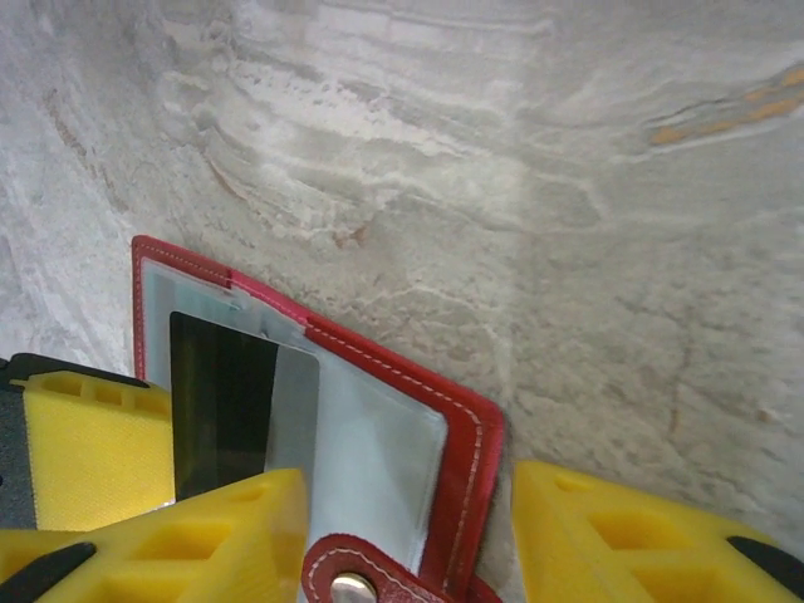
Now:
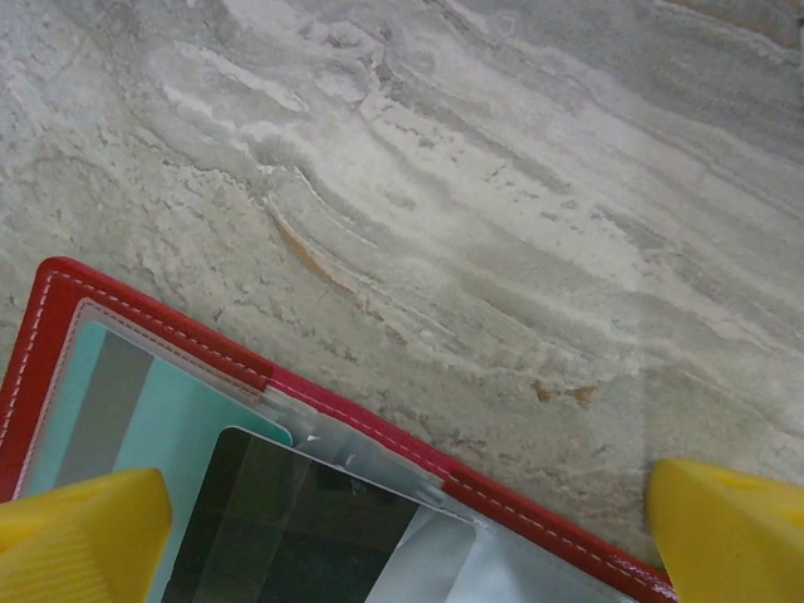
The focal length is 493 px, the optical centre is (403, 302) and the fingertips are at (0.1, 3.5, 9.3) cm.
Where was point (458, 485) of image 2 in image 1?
[312, 329]
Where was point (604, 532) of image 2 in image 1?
[394, 350]
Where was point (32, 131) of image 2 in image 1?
[131, 153]
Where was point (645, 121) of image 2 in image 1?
[350, 1]
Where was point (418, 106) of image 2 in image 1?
[250, 56]
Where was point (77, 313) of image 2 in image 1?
[142, 267]
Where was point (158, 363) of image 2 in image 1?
[177, 285]
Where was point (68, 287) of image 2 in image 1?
[142, 251]
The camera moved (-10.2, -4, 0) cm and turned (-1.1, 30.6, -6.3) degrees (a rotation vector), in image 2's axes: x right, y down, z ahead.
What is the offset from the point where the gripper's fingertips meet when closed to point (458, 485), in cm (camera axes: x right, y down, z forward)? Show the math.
In image 1: (312, 329)
Lens distortion: small
Corrected for the turn = (312, 329) rotated by (1.1, -30.6, 6.3) degrees = (-29, 295)
Shift in x = -29 - 458 = -487 px
Pixels from centre = -29 - 403 = -432 px
Depth = (focal length × move right - pixels from centre × move ahead) / shift = (493 × (-10.2) - (-432) × 0) / (-487) = (-5028.6 - 0) / (-487) = -5028.6 / (-487) = 10.3 cm
Right of the camera = (x - centre x) × depth / focal length = (458 - 403) × 10.3 / 493 = 1.1 cm
Down from the camera = (y - centre y) × depth / focal length = (485 - 302) × 10.3 / 493 = 3.8 cm
From the fingertips = (right, down, depth) - fingertips = (1.1, 3.8, 10.3) - (0.1, 3.5, 9.3) = (1.0, 0.3, 1.0) cm
If I closed now, would that point be between the fingertips? maybe
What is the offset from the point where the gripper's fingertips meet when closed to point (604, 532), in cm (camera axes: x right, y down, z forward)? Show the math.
In image 1: (394, 350)
Lens distortion: small
Corrected for the turn = (394, 350) rotated by (1.1, -30.6, 6.3) degrees = (94, 330)
Shift in x = 94 - 604 = -510 px
Pixels from centre = 94 - 403 = -309 px
Depth = (focal length × move right - pixels from centre × move ahead) / shift = (493 × (-10.2) - (-309) × 0) / (-510) = (-5028.6 - 0) / (-510) = -5028.6 / (-510) = 9.9 cm
Right of the camera = (x - centre x) × depth / focal length = (604 - 403) × 9.9 / 493 = 4.0 cm
Down from the camera = (y - centre y) × depth / focal length = (532 - 302) × 9.9 / 493 = 4.6 cm
From the fingertips = (right, down, depth) - fingertips = (4.0, 4.6, 9.9) - (0.1, 3.5, 9.3) = (3.9, 1.1, 0.6) cm
If I closed now, would that point be between the fingertips? maybe
